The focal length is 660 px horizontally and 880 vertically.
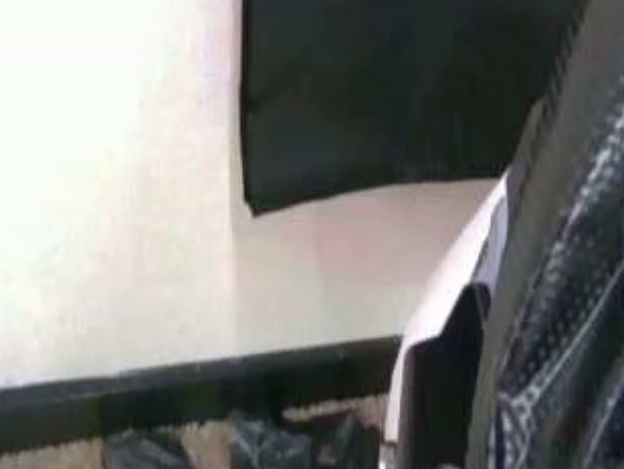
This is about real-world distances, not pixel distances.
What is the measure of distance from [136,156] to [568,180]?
0.29 meters

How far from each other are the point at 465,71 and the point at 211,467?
288mm

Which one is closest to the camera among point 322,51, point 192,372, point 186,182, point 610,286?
point 610,286

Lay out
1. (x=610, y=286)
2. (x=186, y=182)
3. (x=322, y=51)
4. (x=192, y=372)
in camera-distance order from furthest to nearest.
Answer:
(x=192, y=372) → (x=186, y=182) → (x=322, y=51) → (x=610, y=286)

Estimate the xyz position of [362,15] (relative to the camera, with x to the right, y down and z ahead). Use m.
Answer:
(0.023, -0.070, 0.289)

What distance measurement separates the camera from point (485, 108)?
331mm

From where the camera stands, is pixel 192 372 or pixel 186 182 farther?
pixel 192 372

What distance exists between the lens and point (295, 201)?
12.98 inches

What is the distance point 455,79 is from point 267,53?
0.298 ft

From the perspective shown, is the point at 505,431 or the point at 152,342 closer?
the point at 505,431

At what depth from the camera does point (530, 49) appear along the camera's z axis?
0.32m

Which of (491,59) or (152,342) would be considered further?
(152,342)

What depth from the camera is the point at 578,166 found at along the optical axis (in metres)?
0.07

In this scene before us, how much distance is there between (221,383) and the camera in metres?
0.47

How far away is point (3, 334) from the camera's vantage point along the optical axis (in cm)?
40.2

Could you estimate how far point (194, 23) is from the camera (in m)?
0.31

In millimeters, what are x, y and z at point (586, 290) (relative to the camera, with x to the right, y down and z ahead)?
(32, 5, 73)

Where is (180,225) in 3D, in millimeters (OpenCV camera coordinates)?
(-69, -3, 381)

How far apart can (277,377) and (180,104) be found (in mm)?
202

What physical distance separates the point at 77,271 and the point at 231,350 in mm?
116

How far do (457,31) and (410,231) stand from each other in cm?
14.7

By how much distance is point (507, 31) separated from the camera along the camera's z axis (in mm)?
308

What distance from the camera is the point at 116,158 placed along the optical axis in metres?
0.34
